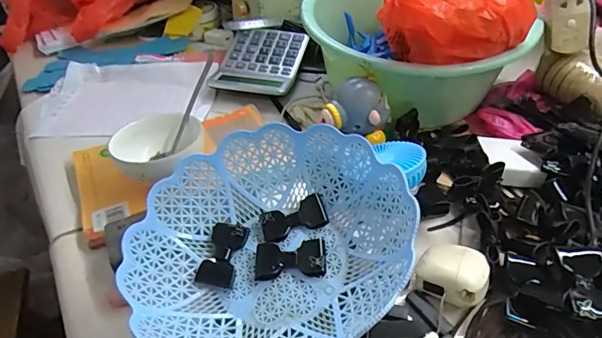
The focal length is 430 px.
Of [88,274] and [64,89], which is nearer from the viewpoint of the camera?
[88,274]

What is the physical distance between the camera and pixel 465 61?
0.490m

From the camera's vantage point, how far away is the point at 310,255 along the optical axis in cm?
39.1

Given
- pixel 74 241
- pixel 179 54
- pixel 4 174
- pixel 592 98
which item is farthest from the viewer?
pixel 4 174

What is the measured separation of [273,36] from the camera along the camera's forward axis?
2.453ft

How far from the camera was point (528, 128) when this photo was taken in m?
0.556

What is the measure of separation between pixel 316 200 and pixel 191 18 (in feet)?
1.907

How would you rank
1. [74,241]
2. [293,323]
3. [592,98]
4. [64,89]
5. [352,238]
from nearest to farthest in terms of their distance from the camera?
1. [293,323]
2. [352,238]
3. [74,241]
4. [592,98]
5. [64,89]

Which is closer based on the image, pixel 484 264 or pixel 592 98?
pixel 484 264

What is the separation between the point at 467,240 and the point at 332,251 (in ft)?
0.470

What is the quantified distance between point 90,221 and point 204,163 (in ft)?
0.499

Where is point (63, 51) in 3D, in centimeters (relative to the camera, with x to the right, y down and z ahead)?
(-47.9, -23.7, 86.3)

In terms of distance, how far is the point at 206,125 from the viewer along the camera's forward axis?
0.625 meters

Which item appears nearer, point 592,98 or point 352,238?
point 352,238

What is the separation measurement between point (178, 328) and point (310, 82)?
1.648 feet

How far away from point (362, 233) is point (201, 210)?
163 millimetres

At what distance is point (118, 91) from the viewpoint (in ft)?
2.379

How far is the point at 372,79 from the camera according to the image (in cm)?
51.1

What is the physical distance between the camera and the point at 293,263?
39.3 centimetres

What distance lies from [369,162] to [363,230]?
6.4 cm

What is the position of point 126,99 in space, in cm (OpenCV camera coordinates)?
(-29.1, -11.7, 71.6)

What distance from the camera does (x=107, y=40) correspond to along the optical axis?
0.877 metres

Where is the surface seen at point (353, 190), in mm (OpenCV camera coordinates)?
(51, 21, 419)
